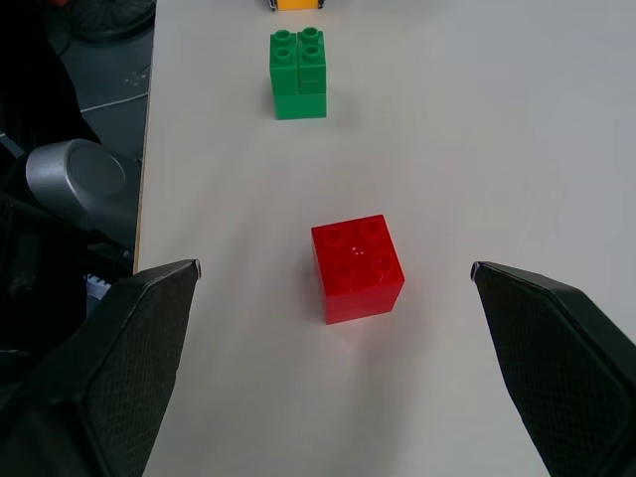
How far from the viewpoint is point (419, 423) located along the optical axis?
15.2 centimetres

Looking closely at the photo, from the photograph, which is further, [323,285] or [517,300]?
[323,285]

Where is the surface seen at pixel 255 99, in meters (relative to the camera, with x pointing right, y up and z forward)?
(-0.036, 0.087, 0.247)

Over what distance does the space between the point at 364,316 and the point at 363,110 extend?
130mm

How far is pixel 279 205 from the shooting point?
20.6 centimetres

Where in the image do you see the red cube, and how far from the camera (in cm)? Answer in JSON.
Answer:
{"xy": [355, 267], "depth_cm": 14.7}

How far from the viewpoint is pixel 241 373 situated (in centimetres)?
16.5

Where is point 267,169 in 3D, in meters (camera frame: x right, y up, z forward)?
(-0.025, 0.038, 0.219)

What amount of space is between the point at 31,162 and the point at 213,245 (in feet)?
0.901

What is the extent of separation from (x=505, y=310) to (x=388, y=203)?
0.122 meters

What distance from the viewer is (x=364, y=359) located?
6.56 inches

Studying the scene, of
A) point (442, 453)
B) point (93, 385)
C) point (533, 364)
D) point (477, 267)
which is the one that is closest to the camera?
point (93, 385)

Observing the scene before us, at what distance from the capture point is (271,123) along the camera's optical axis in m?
0.236

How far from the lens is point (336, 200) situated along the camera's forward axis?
20.6 cm

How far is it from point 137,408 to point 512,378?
74 millimetres

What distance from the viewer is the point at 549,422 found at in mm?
70

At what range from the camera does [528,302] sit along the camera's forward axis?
7.7 centimetres

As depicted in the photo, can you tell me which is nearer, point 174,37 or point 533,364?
point 533,364
